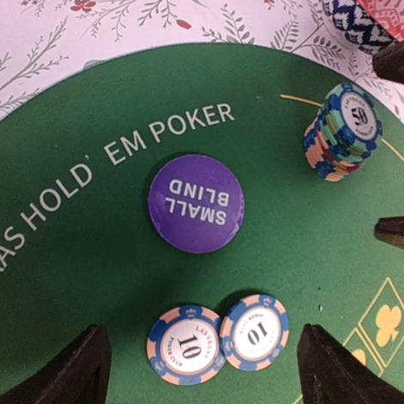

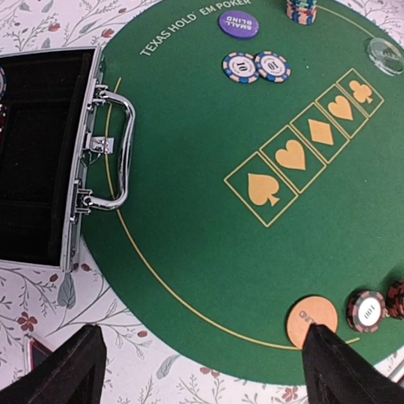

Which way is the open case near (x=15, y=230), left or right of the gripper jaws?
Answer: left
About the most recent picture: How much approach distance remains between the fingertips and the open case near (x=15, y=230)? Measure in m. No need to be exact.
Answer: 0.12 metres
